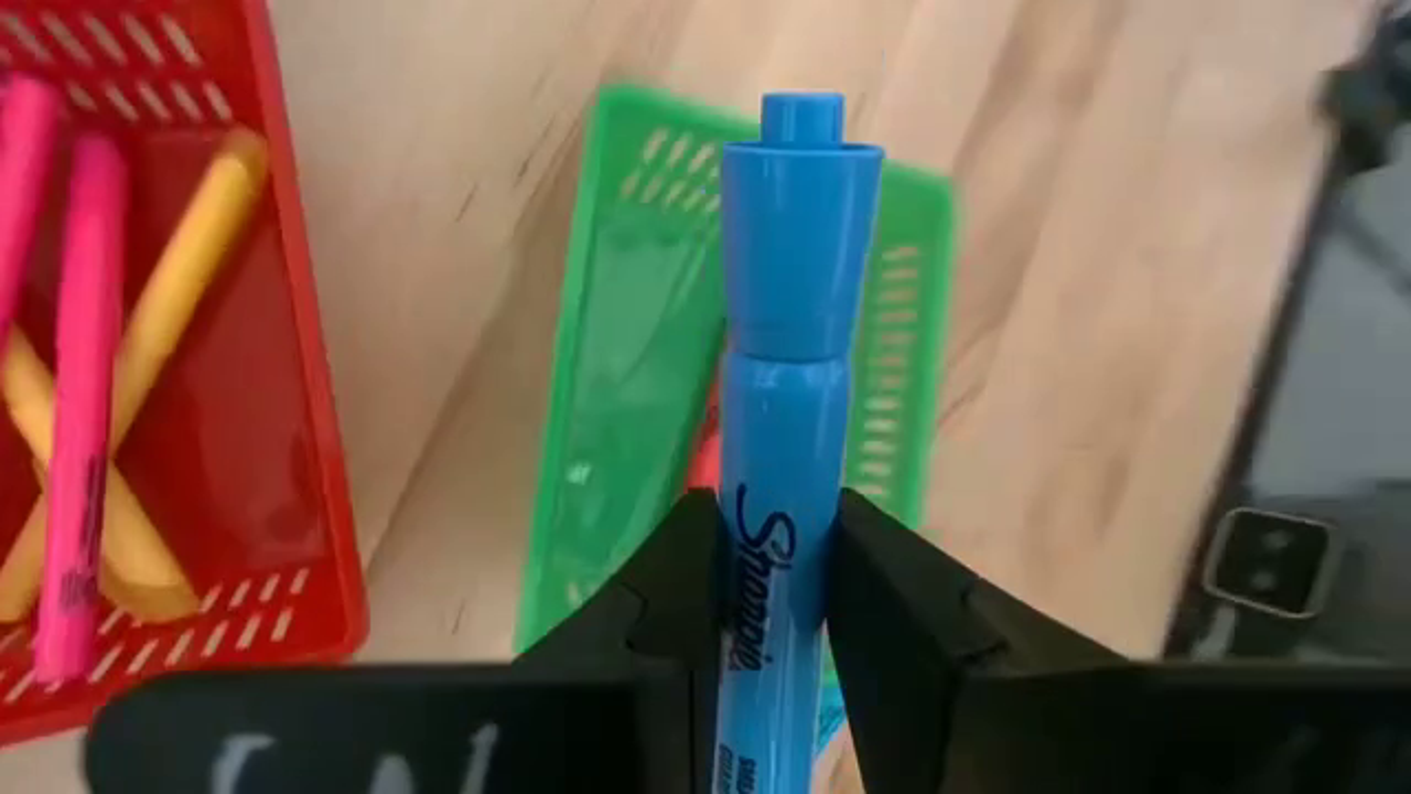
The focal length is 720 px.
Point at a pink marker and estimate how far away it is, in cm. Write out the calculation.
Location: (91, 276)
Edge pixels: (65, 677), (101, 138)
Size in pixels = √((101 − 65)² + (677 − 138)²) = 540 px
Real size ≈ 12.8 cm
Depth = focal length × real size / size in pixels = 720 × 12.8 / 540 = 17.1 cm
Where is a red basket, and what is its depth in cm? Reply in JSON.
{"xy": [164, 67], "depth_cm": 16.9}
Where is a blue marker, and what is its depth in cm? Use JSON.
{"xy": [796, 177], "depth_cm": 7.6}
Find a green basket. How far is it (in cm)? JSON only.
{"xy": [640, 340], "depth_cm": 24.1}
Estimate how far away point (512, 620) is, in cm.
23.0
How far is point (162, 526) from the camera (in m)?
0.19
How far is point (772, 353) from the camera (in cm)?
8.4
